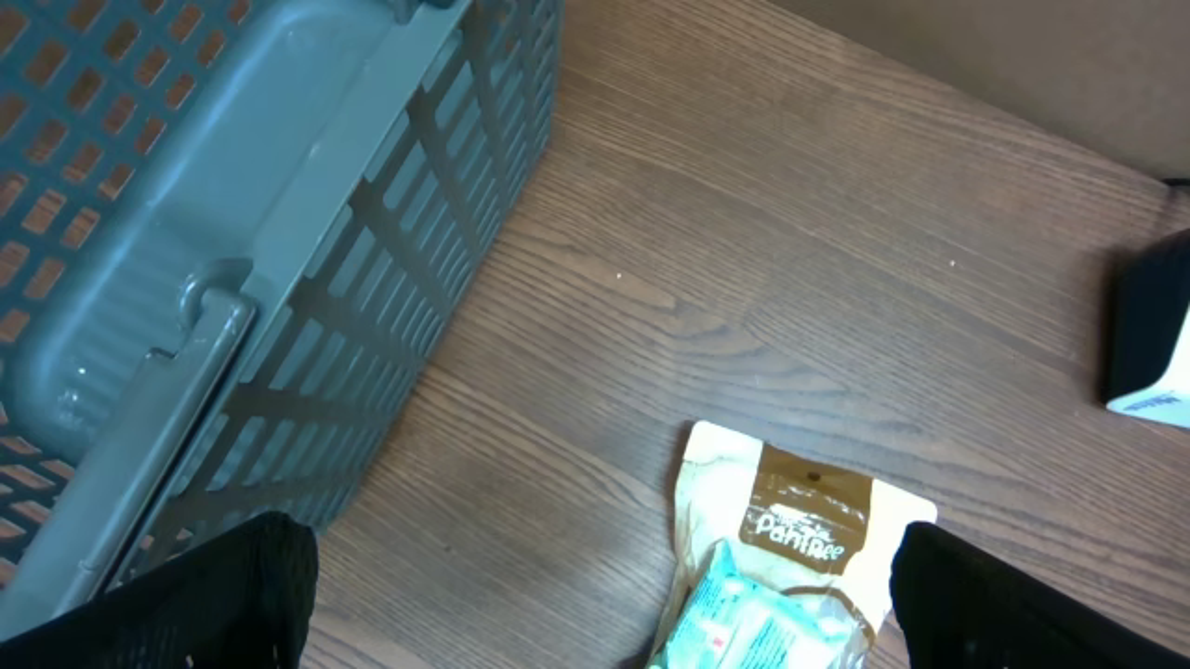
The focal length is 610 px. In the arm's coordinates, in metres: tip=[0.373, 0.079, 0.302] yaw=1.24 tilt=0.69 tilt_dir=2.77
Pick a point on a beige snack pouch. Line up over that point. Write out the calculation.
Beige snack pouch: pixel (807, 519)
Where the gripper would land: (579, 495)
Error right in the image ~ 0.134 m
Error up in the image ~ -0.012 m
Image right, in the arm's axes = (cos(yaw), sin(yaw)) = (cos(1.24), sin(1.24)) = (0.325, 0.946)
Image up, in the arm's axes = (-sin(yaw), cos(yaw)) = (-0.946, 0.325)
Move = error right * image right + error up * image up = 0.134 * (0.325, 0.946) + (-0.012) * (-0.946, 0.325) = (0.055, 0.123) m
New position = tip + move = (0.373, 0.079) + (0.055, 0.123) = (0.428, 0.202) m
Distance to move = sqrt(0.055**2 + 0.123**2) = 0.135 m
Lined up before moving (within 0.02 m)? 0.135 >= 0.02, so no
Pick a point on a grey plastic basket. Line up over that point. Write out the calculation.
Grey plastic basket: pixel (270, 155)
Where the gripper would land: (579, 495)
Error right in the image ~ -0.224 m
Error up in the image ~ 0.233 m
Image right, in the arm's axes = (cos(yaw), sin(yaw)) = (cos(1.24), sin(1.24)) = (0.325, 0.946)
Image up, in the arm's axes = (-sin(yaw), cos(yaw)) = (-0.946, 0.325)
Move = error right * image right + error up * image up = -0.224 * (0.325, 0.946) + 0.233 * (-0.946, 0.325) = (-0.293, -0.136) m
New position = tip + move = (0.373, 0.079) + (-0.293, -0.136) = (0.080, -0.057) m
Distance to move = sqrt((-0.293)**2 + (-0.136)**2) = 0.323 m
Lined up before moving (within 0.02 m)? 0.323 >= 0.02, so no
